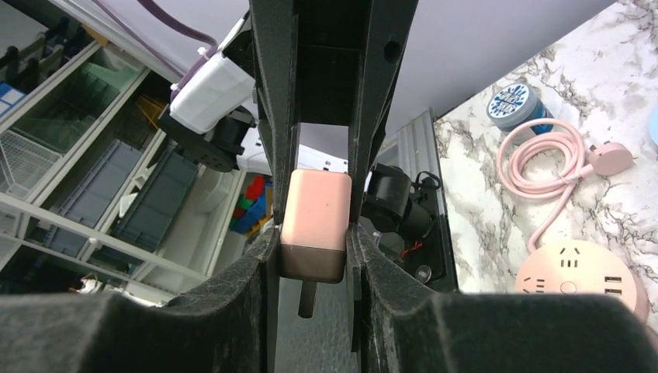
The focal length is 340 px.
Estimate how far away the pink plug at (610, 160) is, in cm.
40.2
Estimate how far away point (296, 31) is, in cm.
14.5
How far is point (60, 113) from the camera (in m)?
2.075
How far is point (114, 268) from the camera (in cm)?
202.0
